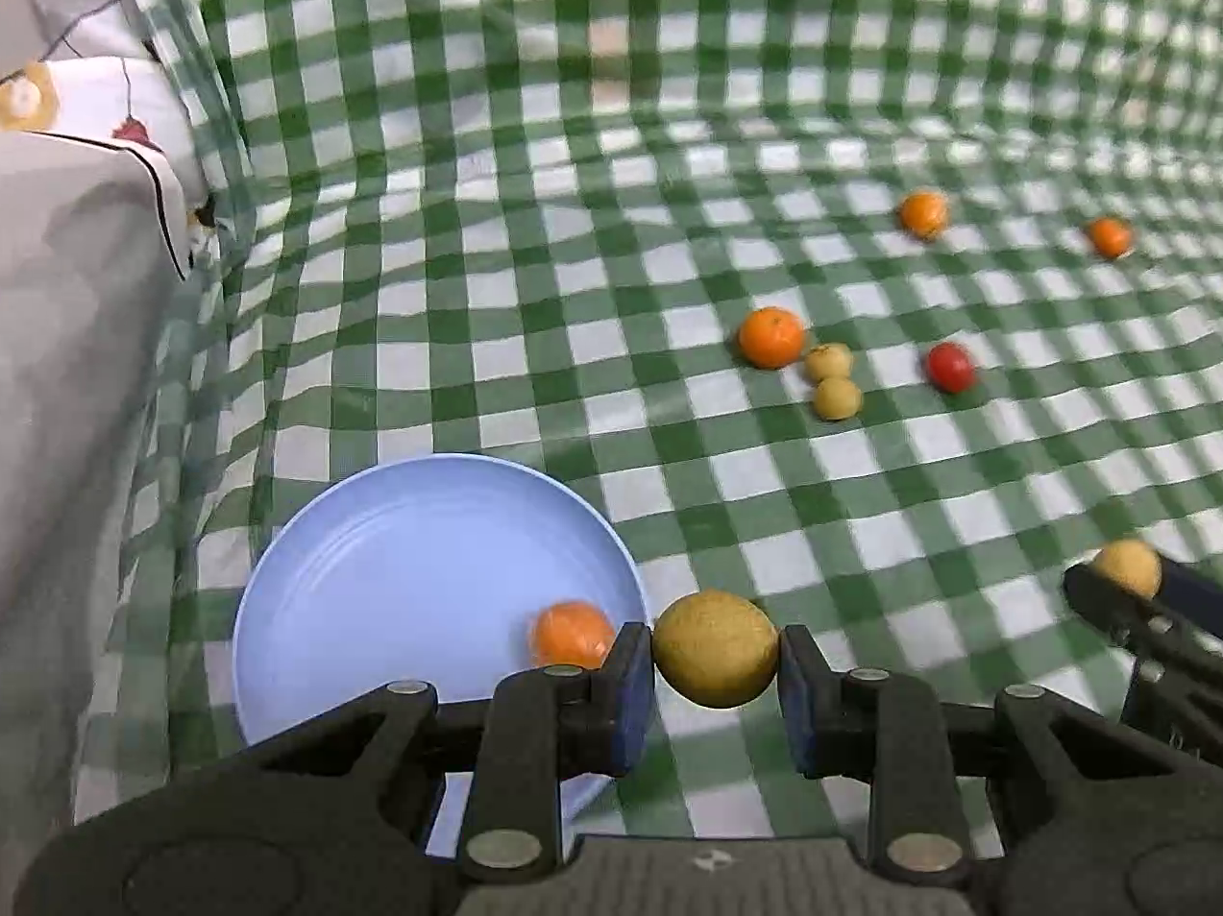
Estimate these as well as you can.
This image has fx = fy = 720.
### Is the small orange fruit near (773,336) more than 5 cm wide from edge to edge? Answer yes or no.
no

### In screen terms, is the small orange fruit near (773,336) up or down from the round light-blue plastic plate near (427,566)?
up

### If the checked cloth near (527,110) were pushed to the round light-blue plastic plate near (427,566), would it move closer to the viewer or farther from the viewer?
closer

